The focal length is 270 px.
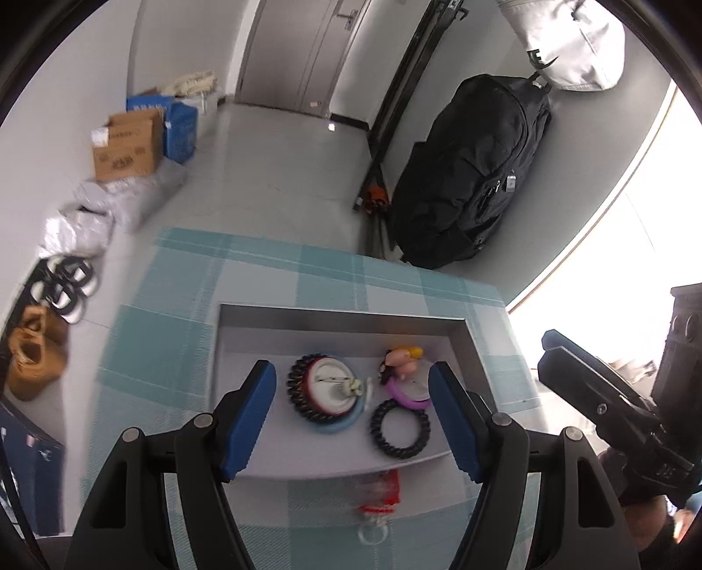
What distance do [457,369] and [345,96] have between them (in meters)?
2.423

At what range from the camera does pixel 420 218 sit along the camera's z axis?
0.512 m

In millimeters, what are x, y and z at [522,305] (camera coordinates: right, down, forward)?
(329, 12, 443)

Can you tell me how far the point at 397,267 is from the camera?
0.319m

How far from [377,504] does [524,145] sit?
0.508 meters

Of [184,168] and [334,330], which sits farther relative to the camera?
[184,168]

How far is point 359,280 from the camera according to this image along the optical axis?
0.285 metres

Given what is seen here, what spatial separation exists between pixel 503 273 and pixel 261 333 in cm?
46.9

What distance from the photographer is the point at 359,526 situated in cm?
13.7

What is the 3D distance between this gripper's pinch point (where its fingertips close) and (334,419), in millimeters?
65

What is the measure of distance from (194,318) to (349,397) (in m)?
0.138

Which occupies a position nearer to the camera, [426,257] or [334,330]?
[334,330]

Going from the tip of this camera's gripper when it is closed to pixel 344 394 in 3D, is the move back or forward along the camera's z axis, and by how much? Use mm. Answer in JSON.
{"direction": "forward", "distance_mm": 51}

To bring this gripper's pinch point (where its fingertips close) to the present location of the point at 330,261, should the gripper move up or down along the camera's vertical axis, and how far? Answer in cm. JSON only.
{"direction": "up", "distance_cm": 7.5}

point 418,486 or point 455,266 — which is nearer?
point 418,486

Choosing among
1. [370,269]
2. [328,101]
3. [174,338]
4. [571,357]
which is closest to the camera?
[571,357]

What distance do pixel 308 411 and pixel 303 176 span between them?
1278 millimetres

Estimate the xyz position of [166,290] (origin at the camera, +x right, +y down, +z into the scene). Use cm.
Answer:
(-16.1, -0.8, 19.8)

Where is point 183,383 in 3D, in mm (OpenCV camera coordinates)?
(-120, 61, 160)

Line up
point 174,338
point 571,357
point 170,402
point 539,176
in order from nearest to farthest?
point 571,357 → point 170,402 → point 174,338 → point 539,176

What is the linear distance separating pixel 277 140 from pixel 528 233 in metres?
1.554

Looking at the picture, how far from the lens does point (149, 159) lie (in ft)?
2.167

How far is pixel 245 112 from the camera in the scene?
5.399ft

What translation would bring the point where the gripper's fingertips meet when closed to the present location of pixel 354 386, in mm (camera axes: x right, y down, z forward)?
(3, 28, 56)

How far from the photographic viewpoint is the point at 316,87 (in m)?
1.754

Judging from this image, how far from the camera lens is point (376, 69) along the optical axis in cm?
162.3

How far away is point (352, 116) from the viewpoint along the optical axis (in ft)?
6.521
